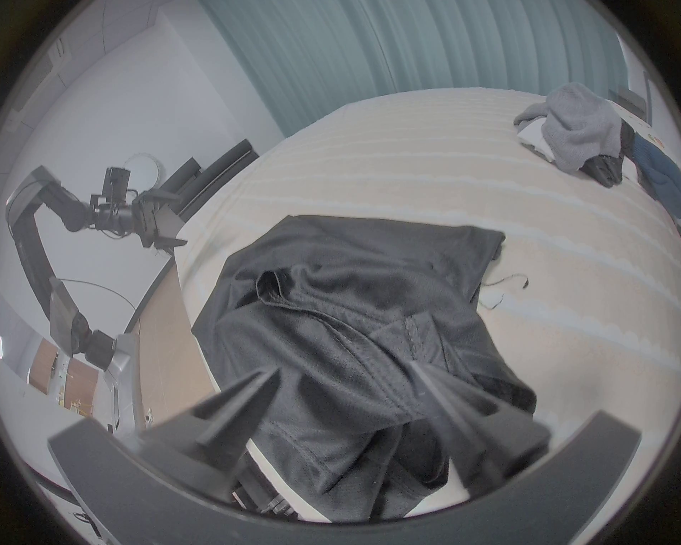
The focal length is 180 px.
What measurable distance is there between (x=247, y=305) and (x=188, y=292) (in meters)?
0.256

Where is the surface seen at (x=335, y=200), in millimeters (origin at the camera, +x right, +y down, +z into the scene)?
(-7, -109, 267)

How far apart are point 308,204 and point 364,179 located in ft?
0.322

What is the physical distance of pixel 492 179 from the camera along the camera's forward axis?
0.574 feet

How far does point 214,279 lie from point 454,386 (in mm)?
347

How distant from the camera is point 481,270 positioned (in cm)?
11.5

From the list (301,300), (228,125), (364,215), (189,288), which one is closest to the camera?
(301,300)

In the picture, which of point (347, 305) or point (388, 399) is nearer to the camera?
point (388, 399)

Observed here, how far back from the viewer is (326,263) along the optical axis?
0.159 meters

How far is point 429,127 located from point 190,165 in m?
2.273

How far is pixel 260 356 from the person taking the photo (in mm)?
143

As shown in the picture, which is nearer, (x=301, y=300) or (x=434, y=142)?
(x=301, y=300)

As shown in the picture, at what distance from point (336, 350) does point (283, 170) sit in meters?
0.526

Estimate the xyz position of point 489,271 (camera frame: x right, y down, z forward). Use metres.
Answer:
(0.121, 0.000, 0.125)

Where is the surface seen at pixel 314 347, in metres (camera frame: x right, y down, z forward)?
(-0.020, 0.057, 0.133)

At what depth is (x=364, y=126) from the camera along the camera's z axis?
1.585 feet

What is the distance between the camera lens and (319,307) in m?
0.149

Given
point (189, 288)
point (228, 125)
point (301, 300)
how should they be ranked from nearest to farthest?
point (301, 300)
point (189, 288)
point (228, 125)

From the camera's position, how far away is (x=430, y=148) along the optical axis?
10.42 inches

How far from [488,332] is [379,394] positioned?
0.282 ft

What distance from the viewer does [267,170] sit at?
0.564 metres

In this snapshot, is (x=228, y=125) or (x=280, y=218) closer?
(x=280, y=218)

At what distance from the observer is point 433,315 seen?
116mm
